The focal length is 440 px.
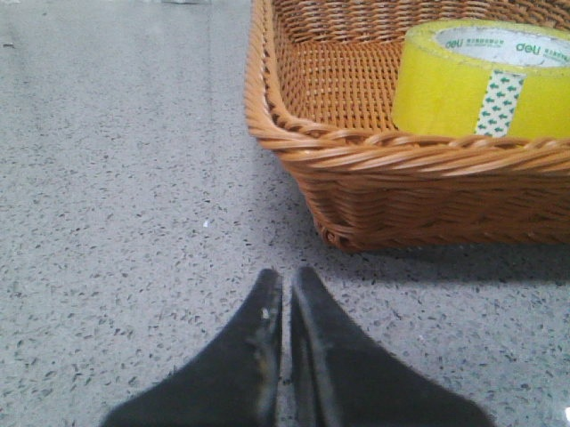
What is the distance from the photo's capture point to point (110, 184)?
236 millimetres

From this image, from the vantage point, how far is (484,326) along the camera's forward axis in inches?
6.49

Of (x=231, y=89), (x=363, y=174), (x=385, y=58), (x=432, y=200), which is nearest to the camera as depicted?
(x=363, y=174)

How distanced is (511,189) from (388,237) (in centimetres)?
5.0

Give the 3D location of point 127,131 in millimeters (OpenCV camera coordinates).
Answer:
(-102, -42, 286)

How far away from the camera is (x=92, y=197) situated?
0.739ft

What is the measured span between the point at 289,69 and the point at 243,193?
0.317ft

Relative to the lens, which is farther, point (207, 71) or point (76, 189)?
point (207, 71)

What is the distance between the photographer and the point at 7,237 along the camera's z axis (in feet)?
0.654

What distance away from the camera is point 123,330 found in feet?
0.525

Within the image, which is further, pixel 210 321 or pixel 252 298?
pixel 210 321

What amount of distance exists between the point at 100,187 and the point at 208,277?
9.2cm

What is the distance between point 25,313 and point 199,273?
6.5 centimetres

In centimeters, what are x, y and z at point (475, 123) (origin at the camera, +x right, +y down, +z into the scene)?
(9.3, -3.6, 21.7)

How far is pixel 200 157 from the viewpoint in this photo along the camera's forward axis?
10.29 inches

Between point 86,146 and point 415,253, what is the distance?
7.91 inches

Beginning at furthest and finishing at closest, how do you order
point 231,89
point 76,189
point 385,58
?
point 385,58 > point 231,89 > point 76,189

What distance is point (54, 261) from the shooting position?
18.7cm

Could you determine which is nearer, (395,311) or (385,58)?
(395,311)

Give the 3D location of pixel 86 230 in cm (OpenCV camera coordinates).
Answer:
(-9.2, 1.6, 20.4)

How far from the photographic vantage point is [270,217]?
0.707 feet

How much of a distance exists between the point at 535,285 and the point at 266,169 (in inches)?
5.62

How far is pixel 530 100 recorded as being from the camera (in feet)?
0.668
